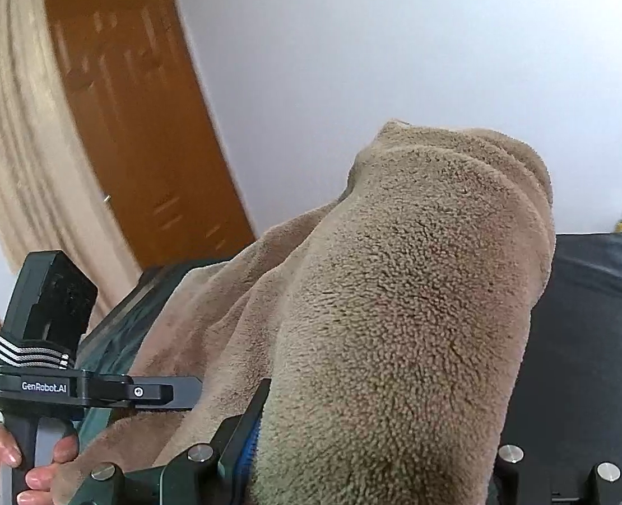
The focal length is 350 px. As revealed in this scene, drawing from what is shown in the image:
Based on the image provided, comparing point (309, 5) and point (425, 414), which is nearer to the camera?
point (425, 414)

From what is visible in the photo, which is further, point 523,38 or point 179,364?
point 523,38

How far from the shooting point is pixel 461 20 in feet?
3.69

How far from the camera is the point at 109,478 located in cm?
6.5

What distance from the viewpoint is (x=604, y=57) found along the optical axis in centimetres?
91.2

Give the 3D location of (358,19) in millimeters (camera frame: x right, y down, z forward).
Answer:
(171, -1047, 1279)

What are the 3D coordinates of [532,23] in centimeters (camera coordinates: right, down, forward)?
(87.1, -101.7, 100.0)

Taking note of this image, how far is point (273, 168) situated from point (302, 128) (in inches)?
11.23

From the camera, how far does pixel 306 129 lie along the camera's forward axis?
1.65 metres

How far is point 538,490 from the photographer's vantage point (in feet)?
0.17

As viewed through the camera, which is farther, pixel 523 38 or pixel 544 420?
pixel 523 38

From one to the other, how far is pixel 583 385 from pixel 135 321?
2.128ft

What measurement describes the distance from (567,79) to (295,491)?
5.537 feet

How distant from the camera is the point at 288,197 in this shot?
6.218 feet

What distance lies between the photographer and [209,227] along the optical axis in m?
1.76

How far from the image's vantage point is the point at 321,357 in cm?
8.7

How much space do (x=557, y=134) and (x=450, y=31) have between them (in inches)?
25.90

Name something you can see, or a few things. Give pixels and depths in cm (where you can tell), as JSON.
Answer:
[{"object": "beige curtain", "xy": [3, 126]}, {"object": "brown wooden door", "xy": [138, 126], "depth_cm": 134.5}]
